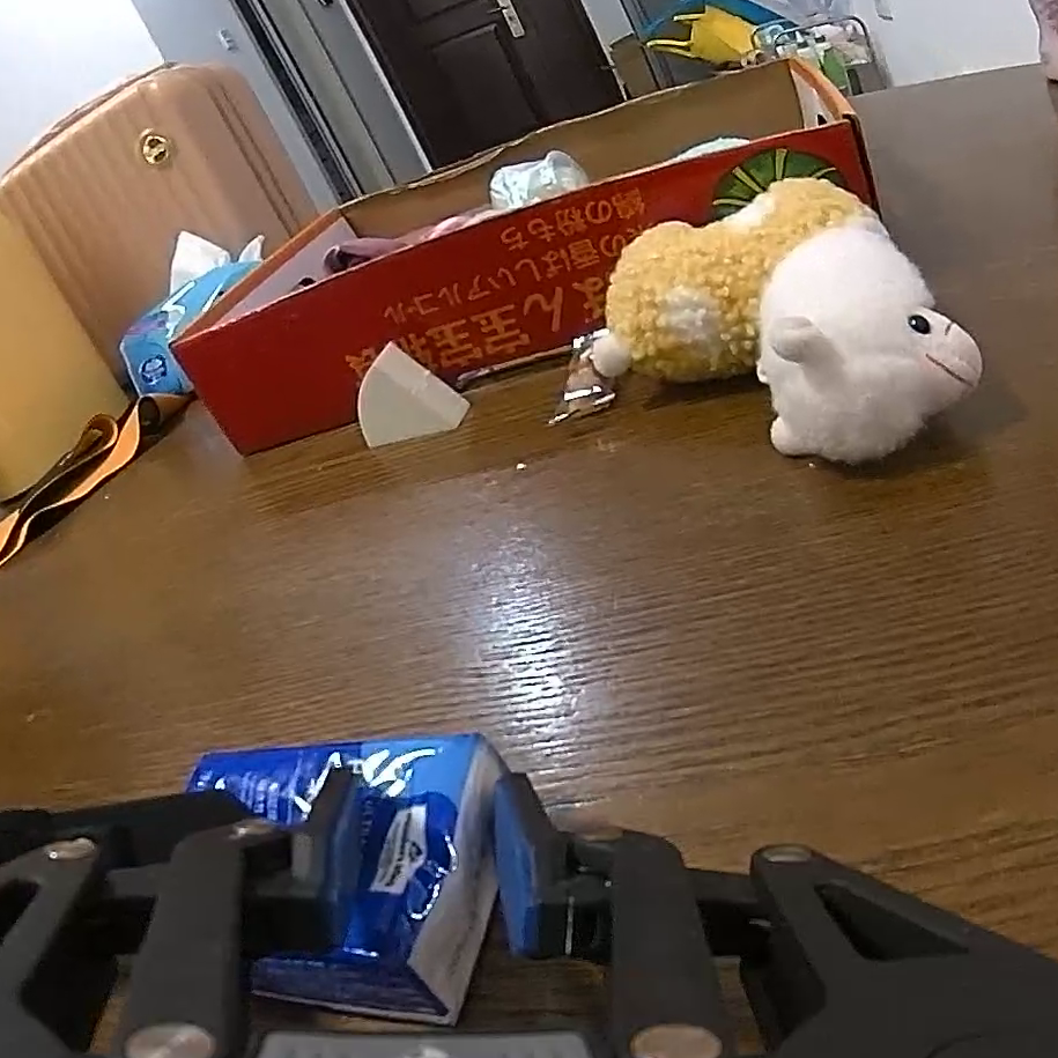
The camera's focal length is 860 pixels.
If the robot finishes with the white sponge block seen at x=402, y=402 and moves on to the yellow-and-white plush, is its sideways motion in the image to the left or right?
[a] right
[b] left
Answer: a
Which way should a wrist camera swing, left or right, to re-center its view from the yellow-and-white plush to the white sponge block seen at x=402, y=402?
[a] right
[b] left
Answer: b
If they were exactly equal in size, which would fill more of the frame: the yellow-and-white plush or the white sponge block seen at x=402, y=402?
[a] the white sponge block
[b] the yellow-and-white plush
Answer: b
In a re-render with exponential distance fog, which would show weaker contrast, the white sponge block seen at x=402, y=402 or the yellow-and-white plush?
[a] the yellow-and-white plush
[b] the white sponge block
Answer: b
